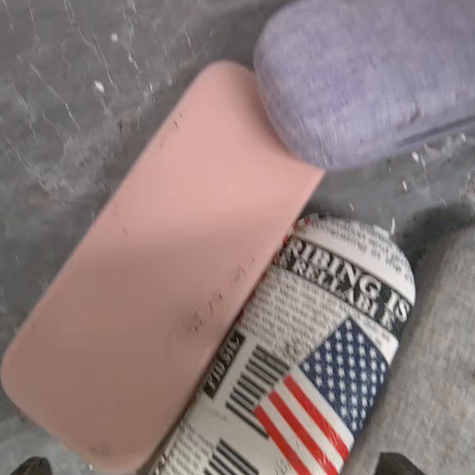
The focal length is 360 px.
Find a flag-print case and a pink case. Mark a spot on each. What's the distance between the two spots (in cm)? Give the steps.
Flag-print case: pixel (245, 472), depth ≈ 13.2 cm
Pink case: pixel (112, 348), depth ≈ 14.2 cm
Gap across the image ≈ 6.5 cm
Depth gap = 14.2 - 13.2 = 1.0 cm
Straight-line distance = √(gap across the image² + depth gap²) = √(6.5² + 1.0²) = 6.6 cm
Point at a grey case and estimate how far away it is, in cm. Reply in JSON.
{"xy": [393, 58], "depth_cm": 13.2}
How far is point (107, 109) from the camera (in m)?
0.184
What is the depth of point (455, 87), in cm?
13.7
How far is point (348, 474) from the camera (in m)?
0.134
